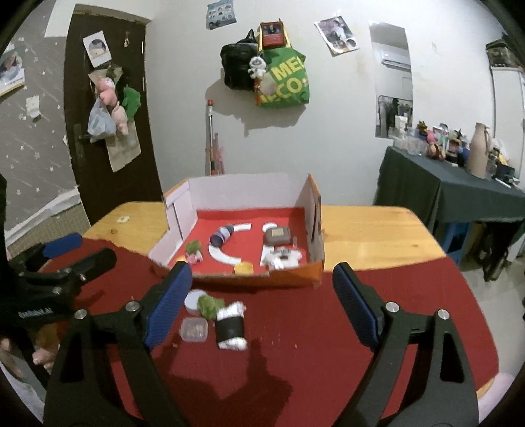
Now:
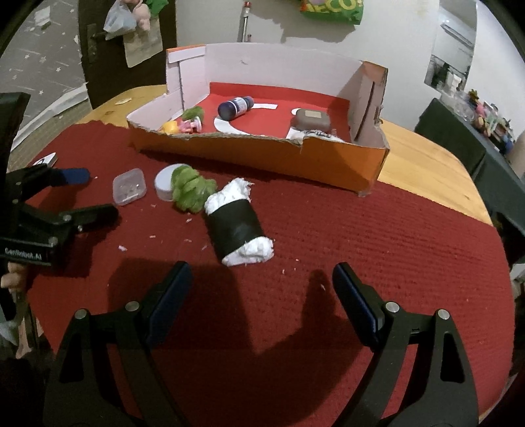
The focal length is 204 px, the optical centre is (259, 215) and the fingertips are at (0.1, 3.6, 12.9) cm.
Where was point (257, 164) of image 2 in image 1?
[244, 283]
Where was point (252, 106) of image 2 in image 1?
[233, 231]
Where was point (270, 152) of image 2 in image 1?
[251, 279]
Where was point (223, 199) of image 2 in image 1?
[226, 313]
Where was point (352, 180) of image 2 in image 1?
[306, 281]
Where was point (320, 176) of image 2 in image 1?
[286, 283]
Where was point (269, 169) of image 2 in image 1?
[253, 285]
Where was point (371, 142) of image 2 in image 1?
[317, 249]
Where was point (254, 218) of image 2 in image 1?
[242, 329]
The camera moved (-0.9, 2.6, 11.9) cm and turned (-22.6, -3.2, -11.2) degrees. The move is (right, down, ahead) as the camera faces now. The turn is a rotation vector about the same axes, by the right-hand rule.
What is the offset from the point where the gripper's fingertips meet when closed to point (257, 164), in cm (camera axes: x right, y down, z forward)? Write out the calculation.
Same point in image 1: (244, 283)
Lens distortion: too large to triangulate
Depth ≈ 17.6 cm
Right of the camera ≈ -0.3 cm
Down from the camera ≈ -4.6 cm
From the fingertips = (right, down, depth) - fingertips = (-0.3, -4.6, 17.6) - (0.1, 3.6, 12.9) = (-0.4, -8.2, 4.7) cm
Would the fingertips close on that exact spot? no
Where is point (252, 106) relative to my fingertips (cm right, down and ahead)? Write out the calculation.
Same point in image 1: (233, 231)
Lens distortion: too large to triangulate
Depth ≈ 27.3 cm
Right of the camera ≈ -1.1 cm
Down from the camera ≈ -16.2 cm
From the fingertips = (right, down, depth) - fingertips = (-1.1, -16.2, 27.3) - (0.1, 3.6, 12.9) = (-1.2, -19.8, 14.4) cm
Would the fingertips close on that exact spot? no
